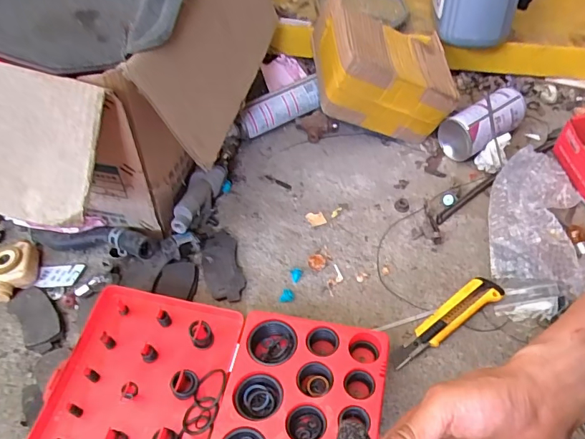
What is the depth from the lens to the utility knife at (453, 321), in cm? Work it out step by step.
Opposite edges: (392, 359), (497, 283)
True span across the line of sight ≈ 15.7 cm
Span in pixels = √((497 - 392)² + (359 - 283)²) = 130 px
Focal length ≈ 440 px
Depth = focal length × true span / span in pixels = 440 × 15.7 / 130 = 53.1 cm
